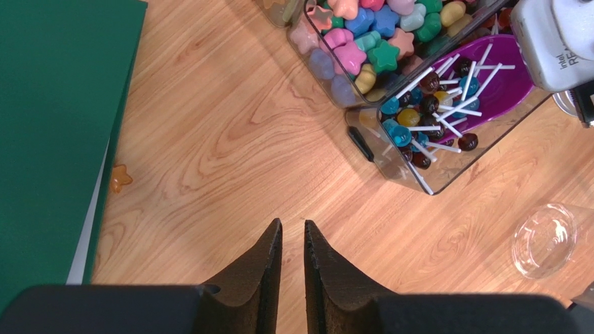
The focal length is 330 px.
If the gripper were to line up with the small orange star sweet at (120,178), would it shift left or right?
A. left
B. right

A.

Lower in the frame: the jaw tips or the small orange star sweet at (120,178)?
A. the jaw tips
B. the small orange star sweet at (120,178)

A.

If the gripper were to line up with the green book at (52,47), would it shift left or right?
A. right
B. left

B.

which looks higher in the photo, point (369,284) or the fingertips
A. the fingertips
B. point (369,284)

A.

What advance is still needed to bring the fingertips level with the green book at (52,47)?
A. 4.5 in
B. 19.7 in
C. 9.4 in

A.

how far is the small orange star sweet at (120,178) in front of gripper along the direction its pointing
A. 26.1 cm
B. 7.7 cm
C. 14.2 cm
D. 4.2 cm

B.

